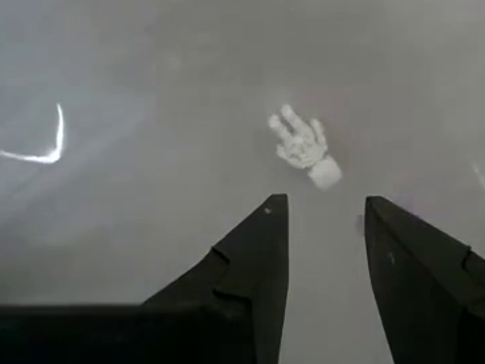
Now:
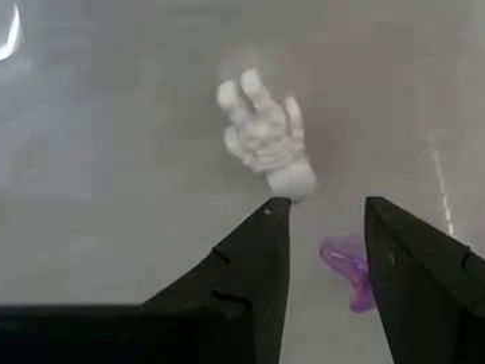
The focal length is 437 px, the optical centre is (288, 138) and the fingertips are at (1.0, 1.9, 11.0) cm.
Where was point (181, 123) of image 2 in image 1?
[237, 149]
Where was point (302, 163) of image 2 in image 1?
[329, 159]
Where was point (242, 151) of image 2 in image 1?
[288, 156]
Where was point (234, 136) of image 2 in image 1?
[282, 148]
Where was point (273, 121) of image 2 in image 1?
[305, 134]
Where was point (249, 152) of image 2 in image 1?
[293, 156]
